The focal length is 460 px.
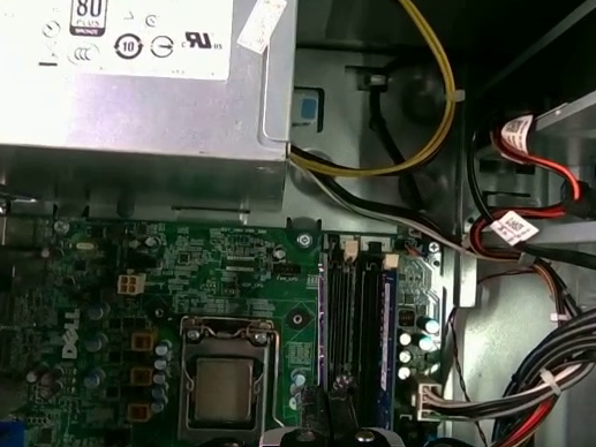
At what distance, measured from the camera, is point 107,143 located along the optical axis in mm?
111

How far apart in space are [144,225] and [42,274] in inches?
2.40

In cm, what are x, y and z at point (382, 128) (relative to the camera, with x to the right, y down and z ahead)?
(5.0, -5.6, 27.0)

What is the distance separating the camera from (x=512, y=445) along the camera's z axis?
20.0 cm

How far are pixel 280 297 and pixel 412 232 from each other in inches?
3.21

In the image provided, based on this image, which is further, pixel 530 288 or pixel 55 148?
pixel 530 288

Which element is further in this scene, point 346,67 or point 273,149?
point 346,67

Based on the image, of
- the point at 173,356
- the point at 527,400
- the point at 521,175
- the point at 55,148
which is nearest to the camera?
the point at 55,148

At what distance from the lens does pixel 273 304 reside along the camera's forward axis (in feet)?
0.821

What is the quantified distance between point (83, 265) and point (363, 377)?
163mm

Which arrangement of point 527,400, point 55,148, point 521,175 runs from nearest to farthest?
point 55,148
point 527,400
point 521,175

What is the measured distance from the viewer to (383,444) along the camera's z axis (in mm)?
102

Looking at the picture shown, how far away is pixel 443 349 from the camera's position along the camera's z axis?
0.859ft

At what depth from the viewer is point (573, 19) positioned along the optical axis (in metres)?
0.179

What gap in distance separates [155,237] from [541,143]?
0.203 m

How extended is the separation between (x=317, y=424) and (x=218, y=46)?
0.330 ft

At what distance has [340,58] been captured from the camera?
0.894ft

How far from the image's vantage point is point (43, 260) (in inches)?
9.65

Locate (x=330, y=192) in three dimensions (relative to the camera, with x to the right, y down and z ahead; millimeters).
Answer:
(17, -16, 248)

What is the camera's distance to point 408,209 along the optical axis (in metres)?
0.256

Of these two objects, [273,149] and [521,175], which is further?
[521,175]

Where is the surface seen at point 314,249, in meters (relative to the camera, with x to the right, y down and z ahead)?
(0.009, 0.014, 0.253)

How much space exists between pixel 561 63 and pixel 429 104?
92 mm
